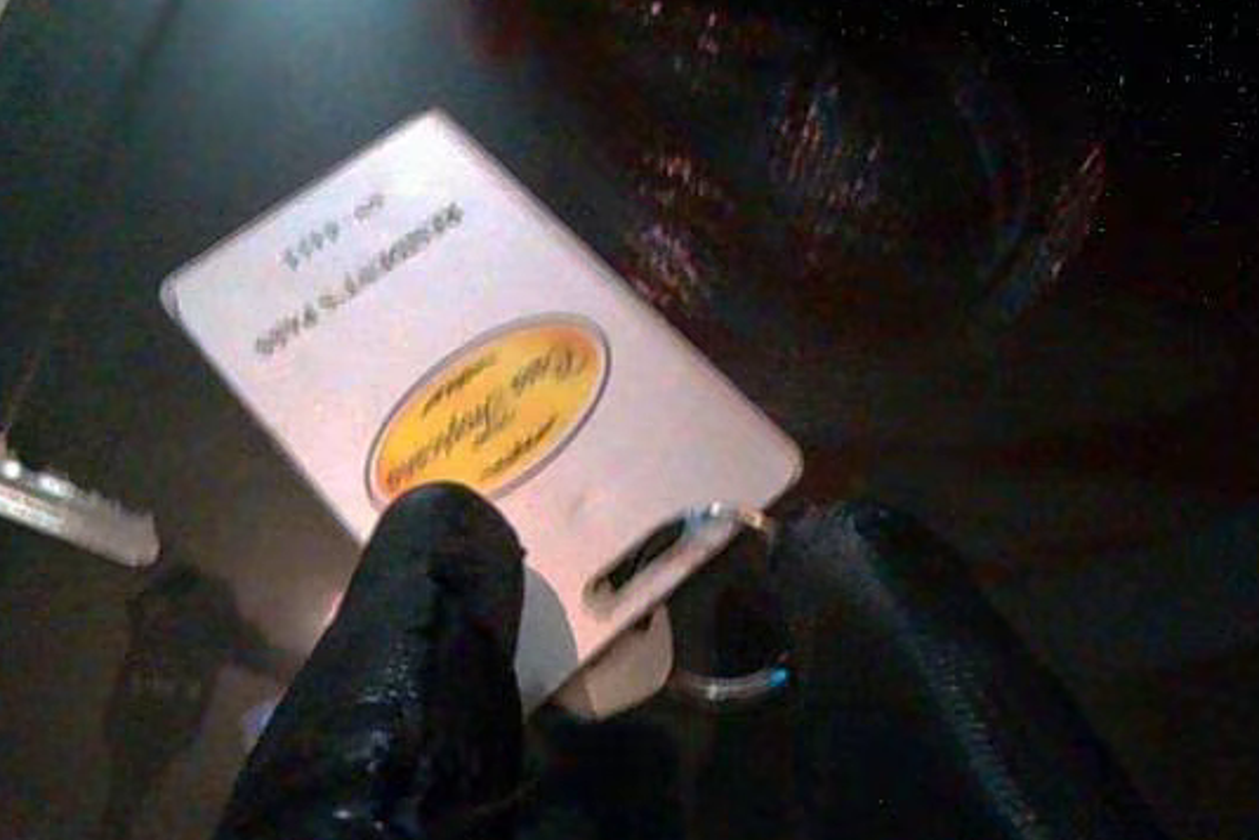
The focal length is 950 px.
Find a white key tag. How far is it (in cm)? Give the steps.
Position in the image: (463, 378)
Edges: (341, 520), (600, 261)
Size in pixels = √((600 − 341)² + (520 − 261)²) = 366 px
Physical size ≈ 5.9 cm
Depth = focal length × physical size ÷ size in pixels = 950 × 5.9 ÷ 366 = 15.3 cm
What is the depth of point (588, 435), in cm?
12.5
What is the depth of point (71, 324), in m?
0.177
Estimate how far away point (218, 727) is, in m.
0.141
